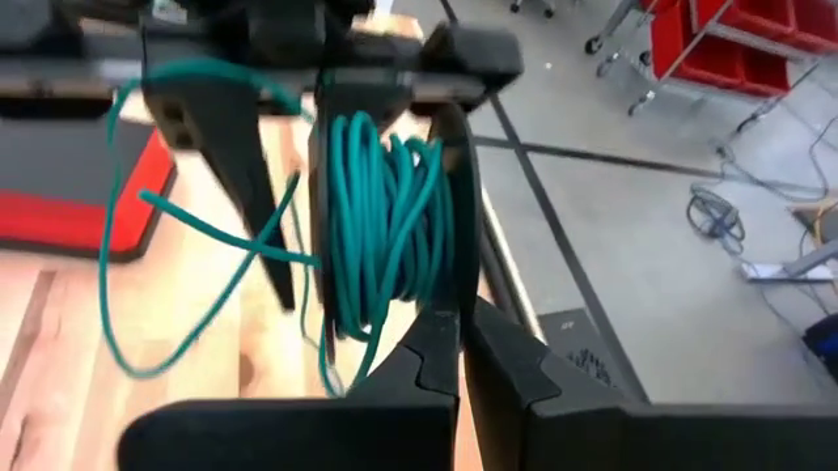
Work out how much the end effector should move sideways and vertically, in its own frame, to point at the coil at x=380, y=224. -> 21 mm to the left and 20 mm up
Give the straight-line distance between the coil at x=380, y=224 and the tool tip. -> approximately 31 mm
